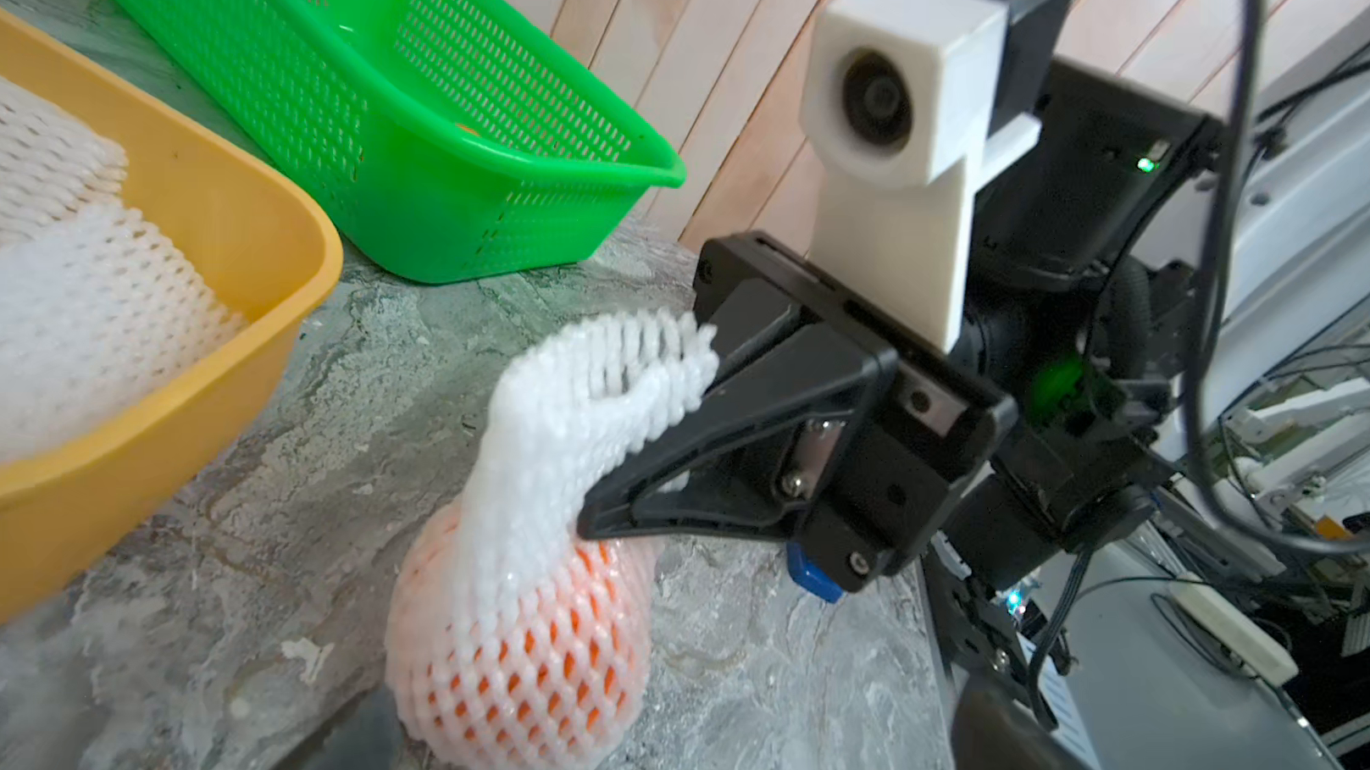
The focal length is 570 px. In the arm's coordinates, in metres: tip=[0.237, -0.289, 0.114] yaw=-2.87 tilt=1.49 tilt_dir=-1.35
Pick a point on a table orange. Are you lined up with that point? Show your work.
Table orange: at (524, 655)
Spot straight below the gripper: below the picture
Error right in the picture ≈ -0.019 m
Error up in the picture ≈ 0.023 m
Picture right, in the arm's axes = (cos(yaw), sin(yaw)) = (cos(-2.87), sin(-2.87)) = (-0.963, -0.268)
Picture up, in the arm's axes = (-sin(yaw), cos(yaw)) = (0.268, -0.963)
Move = error right × picture right + error up × picture up = -0.019 × (-0.963, -0.268) + 0.023 × (0.268, -0.963) = (0.024, -0.017) m
Target = tip + move = (0.237, -0.289) + (0.024, -0.017) = (0.261, -0.306) m
Distance to move = √(0.024² + (-0.017)²) = 0.029 m
Lined up (within 0.02 m)? 0.029 ≥ 0.02, so no
